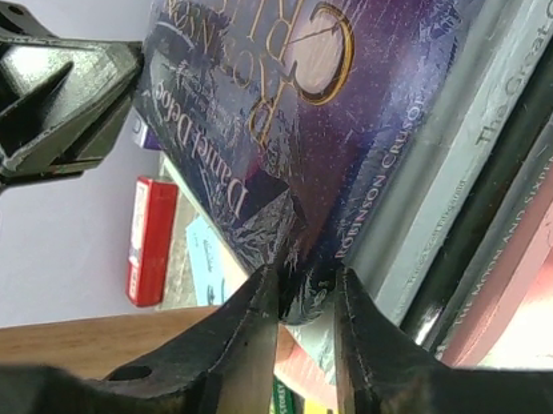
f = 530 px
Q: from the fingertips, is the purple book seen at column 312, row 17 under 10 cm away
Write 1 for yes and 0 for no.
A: 1
